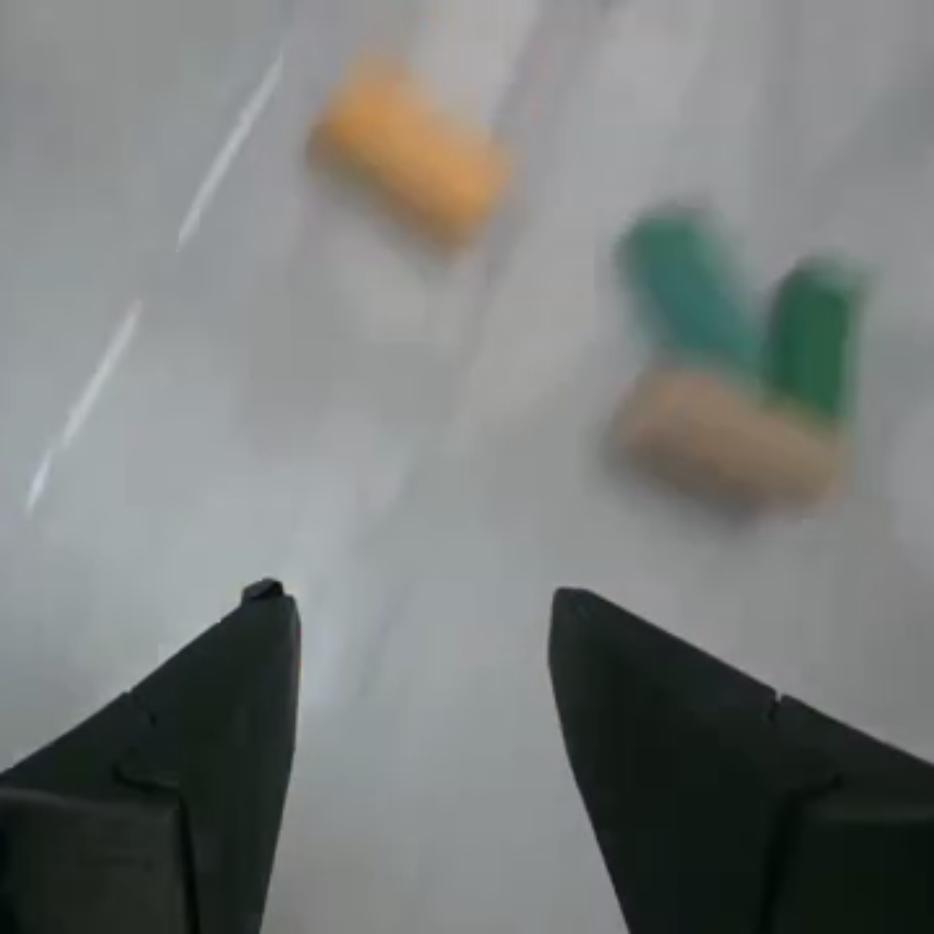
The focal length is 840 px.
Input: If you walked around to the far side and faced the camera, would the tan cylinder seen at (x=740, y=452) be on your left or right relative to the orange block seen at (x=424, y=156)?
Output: left
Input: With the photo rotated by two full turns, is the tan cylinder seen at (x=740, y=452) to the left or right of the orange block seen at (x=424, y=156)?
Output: right
